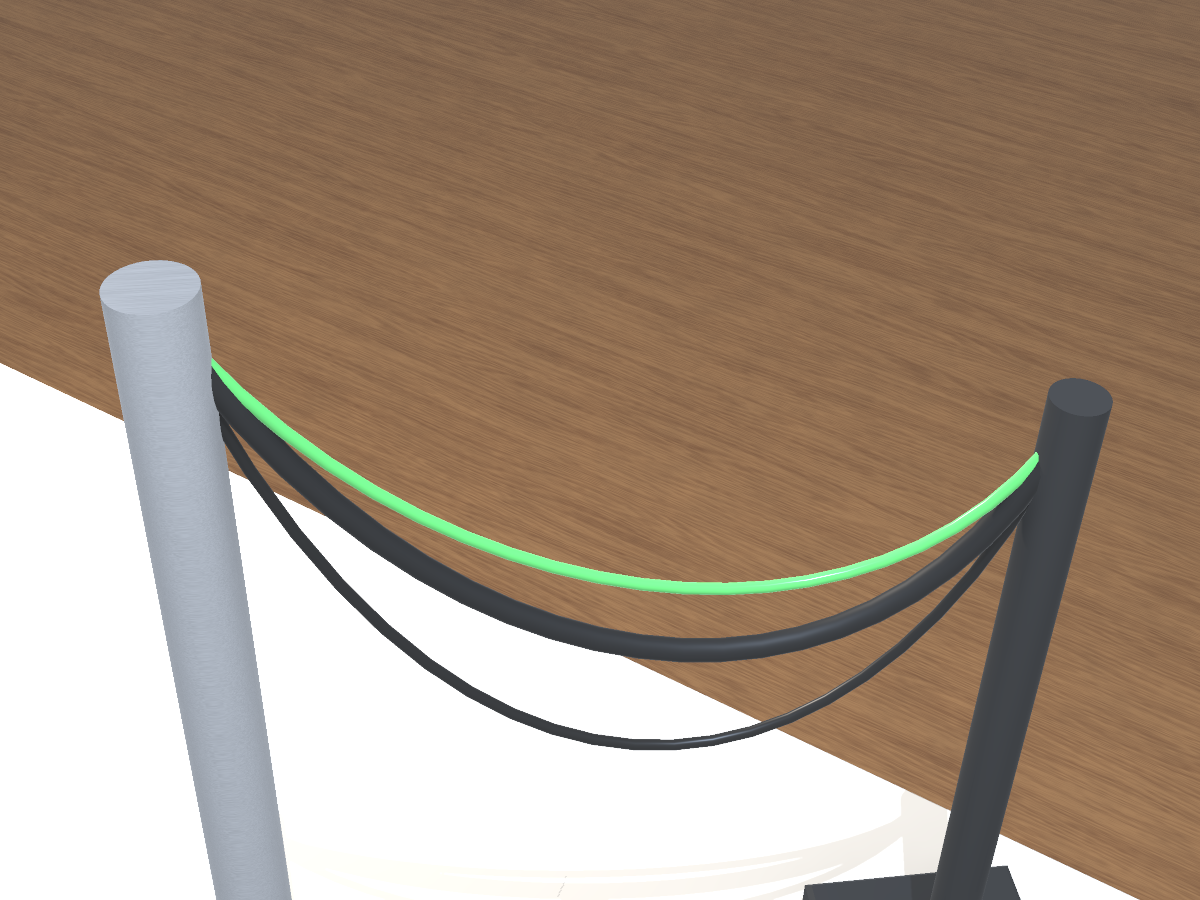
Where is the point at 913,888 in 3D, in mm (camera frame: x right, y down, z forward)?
(120, 168, 659)

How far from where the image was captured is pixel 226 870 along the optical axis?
1.731ft

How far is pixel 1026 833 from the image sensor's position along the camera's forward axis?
1.78 m

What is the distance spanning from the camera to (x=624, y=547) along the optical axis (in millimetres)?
2106

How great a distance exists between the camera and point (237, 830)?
51.5 cm

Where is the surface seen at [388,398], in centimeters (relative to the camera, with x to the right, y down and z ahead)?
(-28.7, -7.0, 233.0)

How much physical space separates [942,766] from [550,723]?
140.2cm

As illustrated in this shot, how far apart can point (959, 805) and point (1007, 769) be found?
26 mm

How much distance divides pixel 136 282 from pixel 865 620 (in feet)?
0.76

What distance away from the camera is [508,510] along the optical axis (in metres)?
2.15

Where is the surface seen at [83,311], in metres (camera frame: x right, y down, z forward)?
(-0.744, -0.199, 2.475)

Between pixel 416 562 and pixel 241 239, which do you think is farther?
pixel 241 239

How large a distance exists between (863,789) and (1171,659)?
1379 millimetres

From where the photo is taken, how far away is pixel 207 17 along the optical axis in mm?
3238

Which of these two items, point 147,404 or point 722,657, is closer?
point 147,404

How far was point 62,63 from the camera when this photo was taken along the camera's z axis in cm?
307.8

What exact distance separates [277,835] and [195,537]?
13.1 cm

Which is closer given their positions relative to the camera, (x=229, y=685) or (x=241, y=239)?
(x=229, y=685)

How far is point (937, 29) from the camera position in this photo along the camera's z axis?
3.27 metres

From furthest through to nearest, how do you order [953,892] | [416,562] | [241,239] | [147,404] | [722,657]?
[241,239] > [953,892] > [722,657] > [416,562] > [147,404]

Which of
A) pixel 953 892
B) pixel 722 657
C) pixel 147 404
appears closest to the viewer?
pixel 147 404

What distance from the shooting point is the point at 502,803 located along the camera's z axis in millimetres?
706

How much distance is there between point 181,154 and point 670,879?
2.36 metres
